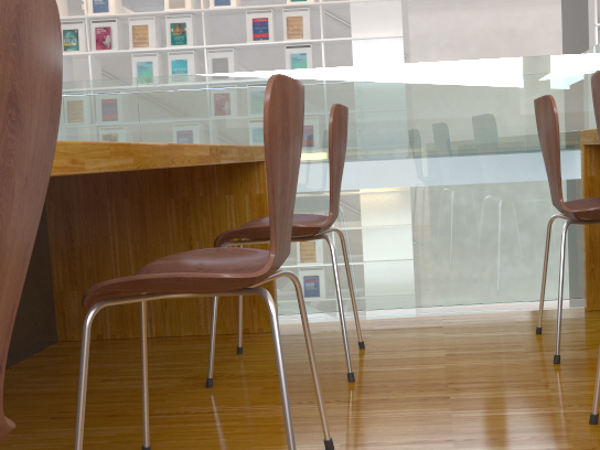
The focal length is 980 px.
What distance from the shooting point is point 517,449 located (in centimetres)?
180

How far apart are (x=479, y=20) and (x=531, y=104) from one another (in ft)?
33.0

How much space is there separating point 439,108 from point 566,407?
1426 millimetres

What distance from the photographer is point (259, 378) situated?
8.33 feet

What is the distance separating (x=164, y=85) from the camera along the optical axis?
26.8 feet

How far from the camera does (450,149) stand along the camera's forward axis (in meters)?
3.25

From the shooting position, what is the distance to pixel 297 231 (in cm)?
246

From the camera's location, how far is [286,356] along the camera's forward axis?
2796 millimetres

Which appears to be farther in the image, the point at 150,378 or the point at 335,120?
the point at 150,378

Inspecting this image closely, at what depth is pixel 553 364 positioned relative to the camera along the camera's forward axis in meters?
2.47

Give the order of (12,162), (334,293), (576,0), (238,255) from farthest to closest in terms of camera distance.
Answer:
(576,0)
(334,293)
(238,255)
(12,162)

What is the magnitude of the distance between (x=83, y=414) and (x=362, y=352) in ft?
4.43

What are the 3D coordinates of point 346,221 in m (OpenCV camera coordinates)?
(0.16, -0.01, 3.29)

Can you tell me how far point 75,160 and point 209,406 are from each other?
979mm

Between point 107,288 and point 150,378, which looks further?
point 150,378

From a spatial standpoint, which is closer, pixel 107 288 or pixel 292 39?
pixel 107 288

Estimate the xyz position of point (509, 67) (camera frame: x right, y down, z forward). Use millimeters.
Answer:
(1677, -1262, 7801)

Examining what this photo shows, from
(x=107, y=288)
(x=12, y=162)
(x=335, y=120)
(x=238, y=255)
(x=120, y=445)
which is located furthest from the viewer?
(x=335, y=120)

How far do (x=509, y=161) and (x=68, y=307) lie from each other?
153 cm

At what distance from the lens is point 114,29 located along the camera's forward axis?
30.6 ft

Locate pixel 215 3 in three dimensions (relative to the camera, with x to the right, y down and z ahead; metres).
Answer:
(-0.76, -2.01, 9.14)

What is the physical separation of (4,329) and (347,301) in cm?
268

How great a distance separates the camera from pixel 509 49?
12.9m
